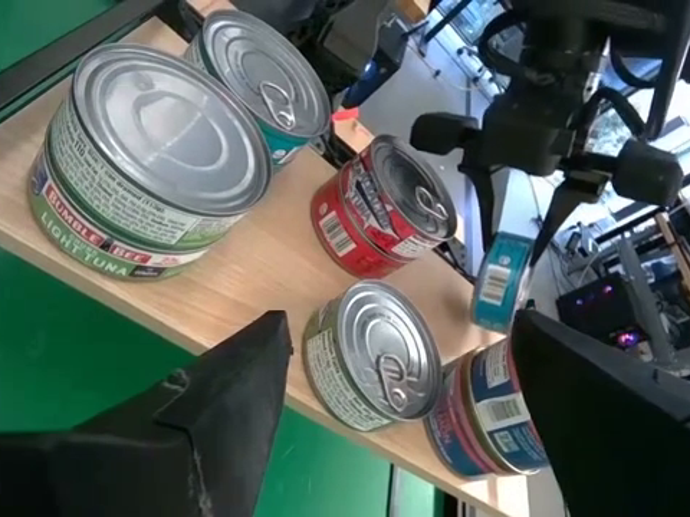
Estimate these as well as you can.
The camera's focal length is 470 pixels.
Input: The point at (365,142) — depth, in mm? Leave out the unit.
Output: 749
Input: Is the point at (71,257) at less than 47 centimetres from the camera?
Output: Yes
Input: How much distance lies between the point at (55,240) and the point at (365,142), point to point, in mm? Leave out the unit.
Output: 596
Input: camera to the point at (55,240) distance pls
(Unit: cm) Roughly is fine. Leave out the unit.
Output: 20
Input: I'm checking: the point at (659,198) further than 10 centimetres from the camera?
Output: Yes
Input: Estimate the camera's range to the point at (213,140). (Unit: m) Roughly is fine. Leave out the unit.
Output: 0.21
